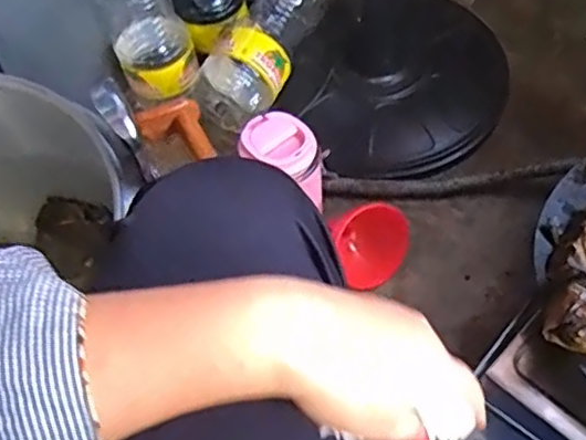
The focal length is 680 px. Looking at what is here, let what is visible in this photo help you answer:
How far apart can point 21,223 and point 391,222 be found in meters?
0.433

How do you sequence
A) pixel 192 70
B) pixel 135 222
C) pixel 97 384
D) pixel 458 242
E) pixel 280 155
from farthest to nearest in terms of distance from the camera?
pixel 192 70
pixel 458 242
pixel 280 155
pixel 135 222
pixel 97 384

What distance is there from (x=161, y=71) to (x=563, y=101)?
1.852 feet

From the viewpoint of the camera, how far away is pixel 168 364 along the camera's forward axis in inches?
11.78

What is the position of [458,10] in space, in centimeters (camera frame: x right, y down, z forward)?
(23.7, -29.8, 98.1)

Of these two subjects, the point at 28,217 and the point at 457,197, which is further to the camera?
the point at 457,197

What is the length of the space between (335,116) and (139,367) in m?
0.697

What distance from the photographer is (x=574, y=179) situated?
70.5 centimetres

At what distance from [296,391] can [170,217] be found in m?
0.159

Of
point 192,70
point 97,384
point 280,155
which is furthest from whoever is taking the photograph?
point 192,70

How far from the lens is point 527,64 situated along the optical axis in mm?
1008

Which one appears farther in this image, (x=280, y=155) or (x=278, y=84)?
(x=278, y=84)

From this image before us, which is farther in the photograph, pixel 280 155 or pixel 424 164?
pixel 424 164

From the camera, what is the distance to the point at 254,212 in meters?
0.435

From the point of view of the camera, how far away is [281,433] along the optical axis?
396mm

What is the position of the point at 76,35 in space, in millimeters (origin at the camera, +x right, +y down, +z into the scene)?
(-280, -238, 933)

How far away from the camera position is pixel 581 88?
0.976m

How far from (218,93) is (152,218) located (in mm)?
530

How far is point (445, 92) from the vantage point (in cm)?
95.6

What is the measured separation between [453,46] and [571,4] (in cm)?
27.0

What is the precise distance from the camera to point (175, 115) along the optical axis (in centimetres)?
62.7

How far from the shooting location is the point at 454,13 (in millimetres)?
981

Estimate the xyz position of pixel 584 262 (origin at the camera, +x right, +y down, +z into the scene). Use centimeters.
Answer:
(26.1, 3.8, 59.2)
